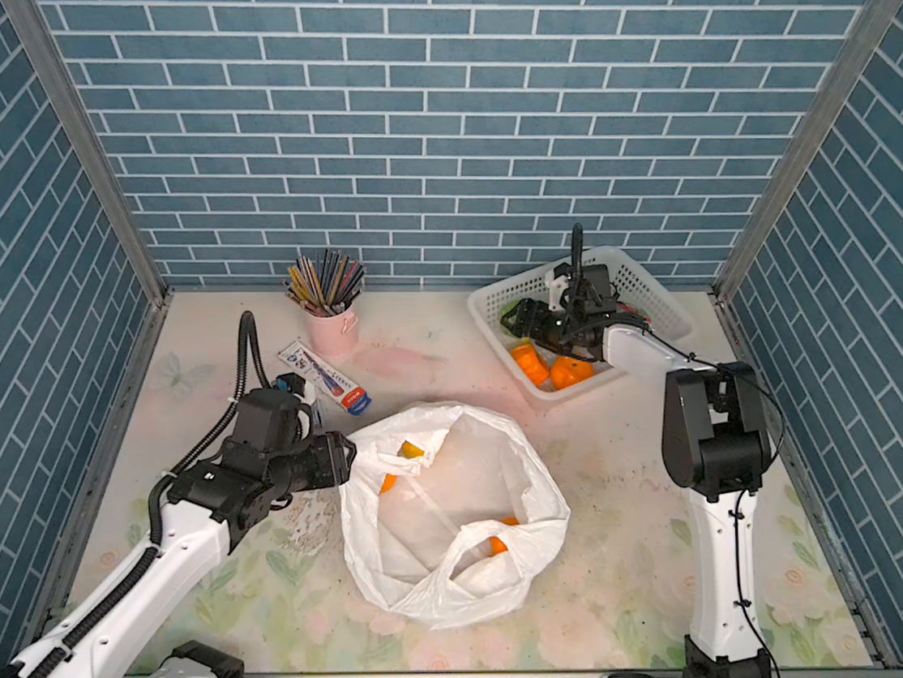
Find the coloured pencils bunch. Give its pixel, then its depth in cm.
(328, 282), 107.2 cm
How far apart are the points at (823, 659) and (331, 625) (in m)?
0.67
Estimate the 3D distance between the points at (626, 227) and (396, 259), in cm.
45.1
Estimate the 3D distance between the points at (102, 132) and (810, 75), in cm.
114.2
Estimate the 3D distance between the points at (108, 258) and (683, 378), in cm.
99.9
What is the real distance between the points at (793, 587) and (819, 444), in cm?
26.6
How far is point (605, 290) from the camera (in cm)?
89.1
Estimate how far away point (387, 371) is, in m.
1.11
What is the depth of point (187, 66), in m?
0.91
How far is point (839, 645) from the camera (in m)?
0.81
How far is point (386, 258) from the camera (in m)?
1.22
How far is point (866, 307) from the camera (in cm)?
88.1
